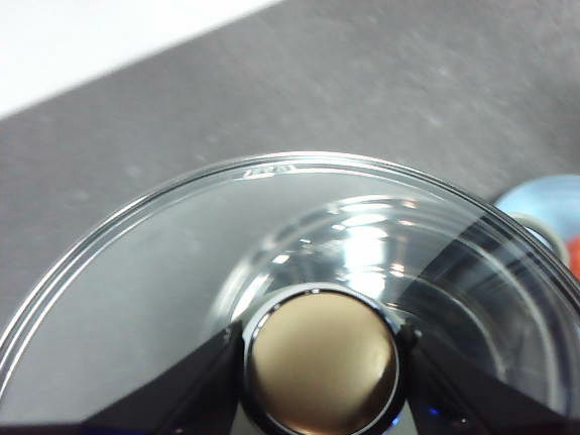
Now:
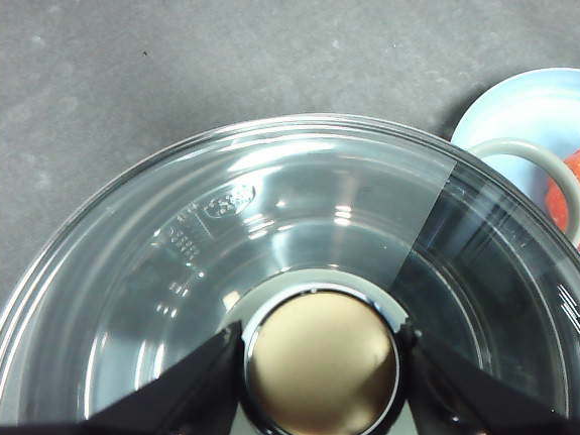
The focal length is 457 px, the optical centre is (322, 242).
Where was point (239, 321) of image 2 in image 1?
on the gripper
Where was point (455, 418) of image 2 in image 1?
on the gripper
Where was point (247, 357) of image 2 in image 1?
moved
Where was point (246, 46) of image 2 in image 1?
hidden
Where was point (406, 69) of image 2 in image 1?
[452, 176]
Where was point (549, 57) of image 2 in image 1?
[564, 169]
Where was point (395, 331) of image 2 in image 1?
on the gripper
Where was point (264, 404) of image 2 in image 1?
moved
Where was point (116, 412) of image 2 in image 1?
on the gripper
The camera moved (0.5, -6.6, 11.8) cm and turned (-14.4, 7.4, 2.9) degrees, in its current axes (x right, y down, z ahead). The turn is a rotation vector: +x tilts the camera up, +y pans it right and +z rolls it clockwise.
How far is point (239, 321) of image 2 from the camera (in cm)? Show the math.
In image 1: it moves with the camera, so can't triangulate
Estimated depth: about 13.0 cm
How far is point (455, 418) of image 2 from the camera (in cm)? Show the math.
In image 1: it moves with the camera, so can't triangulate
Estimated depth: about 8.9 cm
